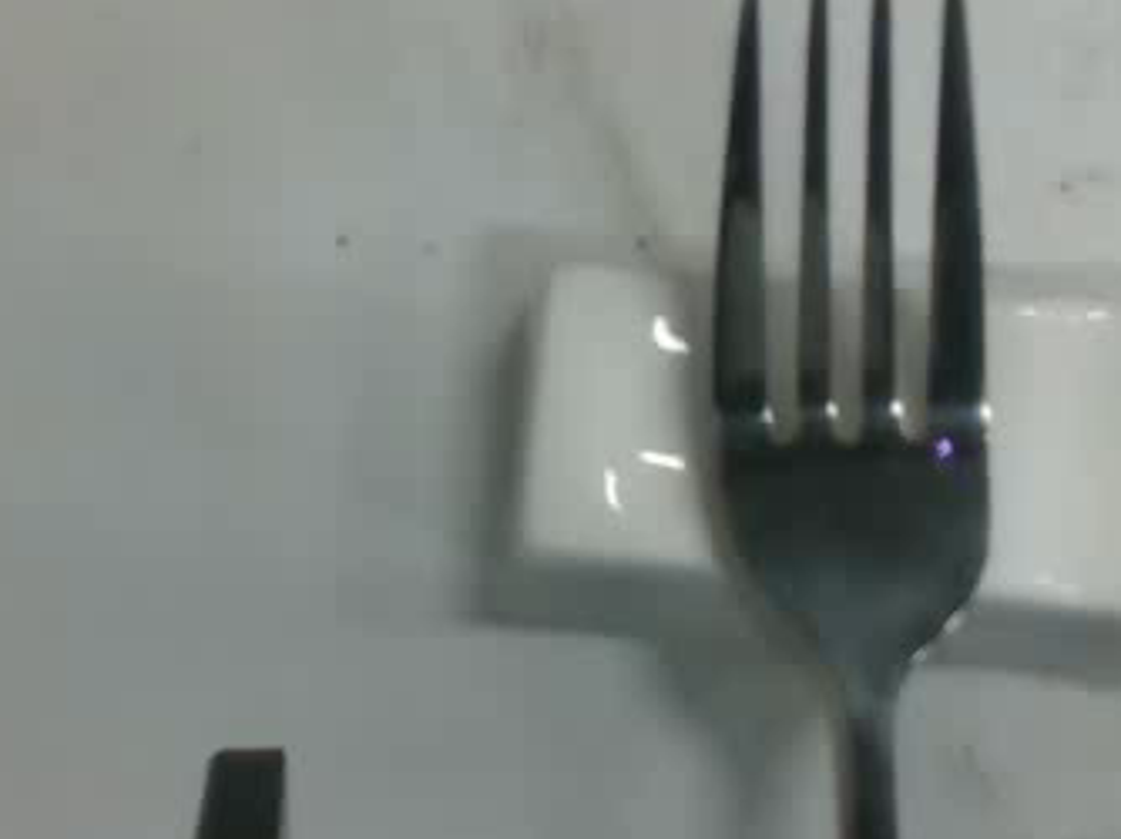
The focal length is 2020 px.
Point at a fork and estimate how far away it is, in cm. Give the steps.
Location: (854, 518)
Edge pixels: (733, 549), (988, 539)
Span in pixels = sqrt((988 - 733)^2 + (549 - 539)^2) = 255 px
Physical span: about 2.5 cm
Distance from the camera = focal length * physical span / span in pixels = 2020 * 2.5 / 255 = 19.8 cm
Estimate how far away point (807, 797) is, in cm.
21.8
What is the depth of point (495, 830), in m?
0.223
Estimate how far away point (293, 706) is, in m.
0.227
